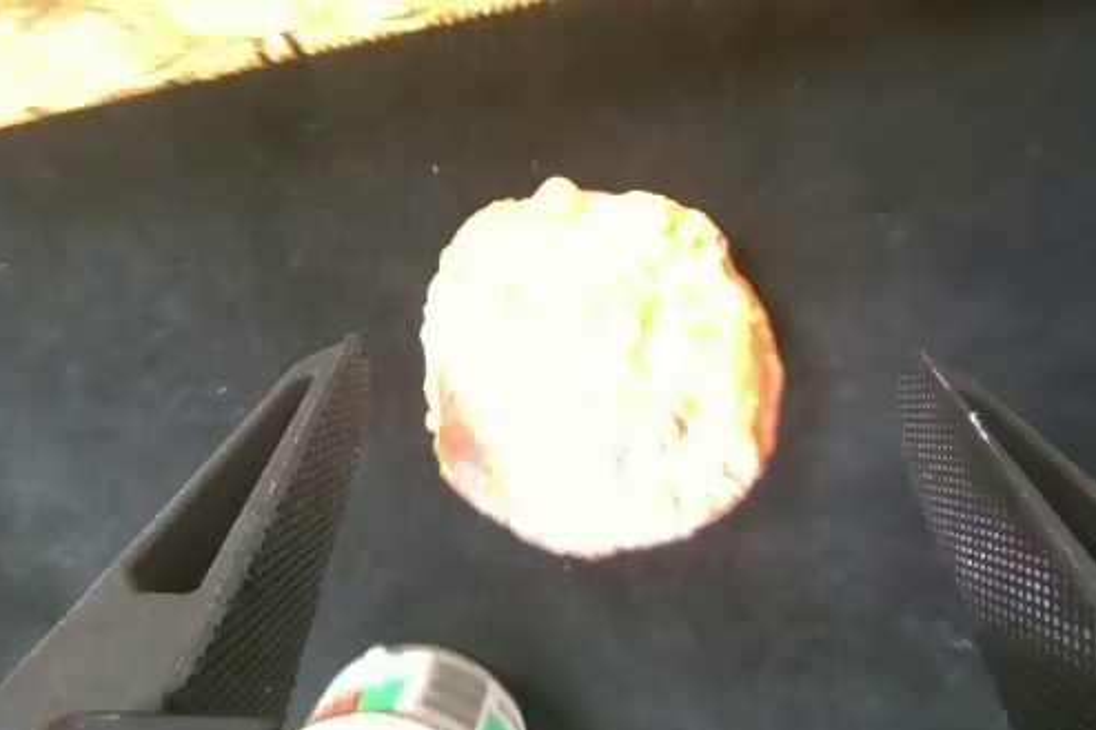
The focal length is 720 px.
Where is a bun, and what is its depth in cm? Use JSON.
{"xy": [600, 367], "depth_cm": 12.5}
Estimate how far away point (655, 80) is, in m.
0.159
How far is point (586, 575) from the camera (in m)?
0.189
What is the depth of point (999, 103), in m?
0.156
